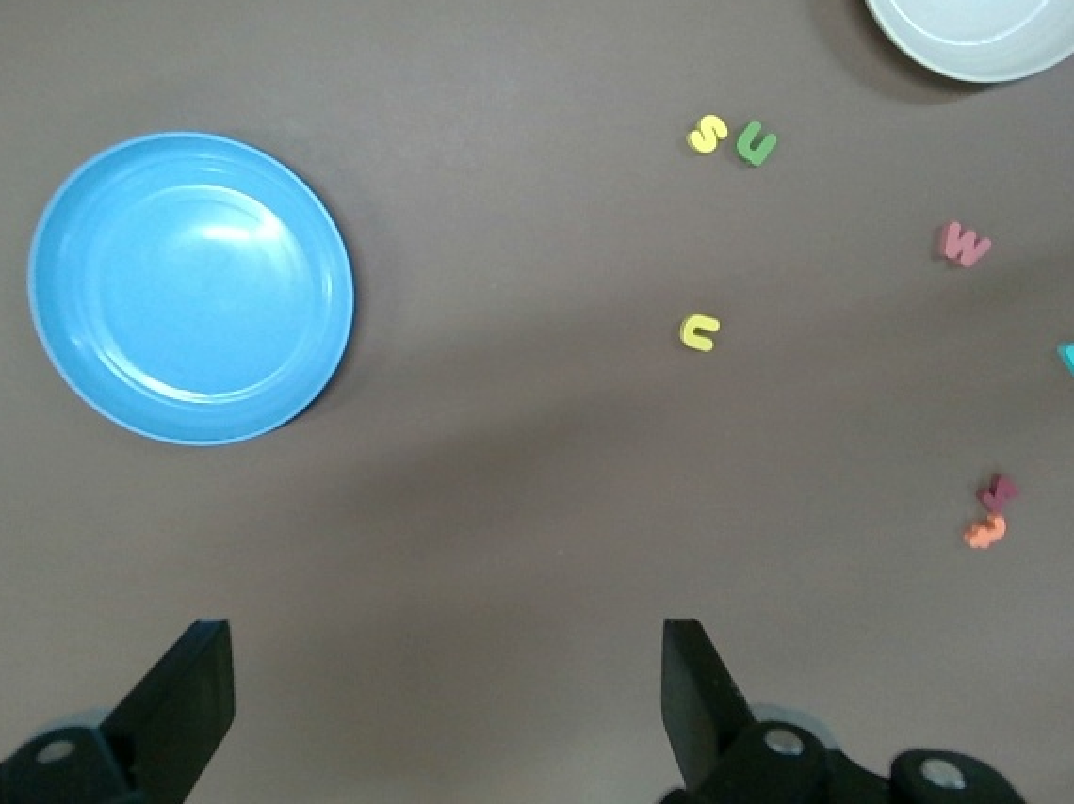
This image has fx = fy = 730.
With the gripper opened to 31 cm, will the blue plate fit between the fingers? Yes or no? yes
